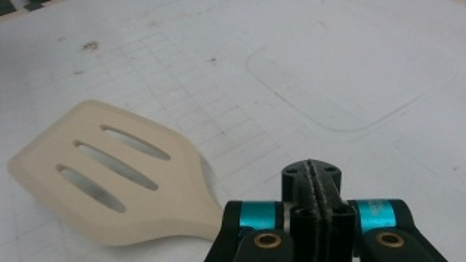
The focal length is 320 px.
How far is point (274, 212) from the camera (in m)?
0.080
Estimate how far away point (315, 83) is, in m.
0.263
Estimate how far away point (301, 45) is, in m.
0.306
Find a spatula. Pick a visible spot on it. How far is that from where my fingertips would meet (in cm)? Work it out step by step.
Where the fingertips would meet: pixel (300, 196), depth ≈ 11.2 cm
Spatula: pixel (120, 181), depth ≈ 17.8 cm
Ahead = object depth - fingertip depth = 17.8 - 11.2 = 6.6 cm
Right of the fingertips ≈ -9.5 cm
Down from the fingertips ≈ -0.4 cm
Straight-line distance = sqrt(ahead^2 + right^2 + down^2) = sqrt(6.6^2 + (-9.5)^2 + (-0.4)^2) = 11.6 cm
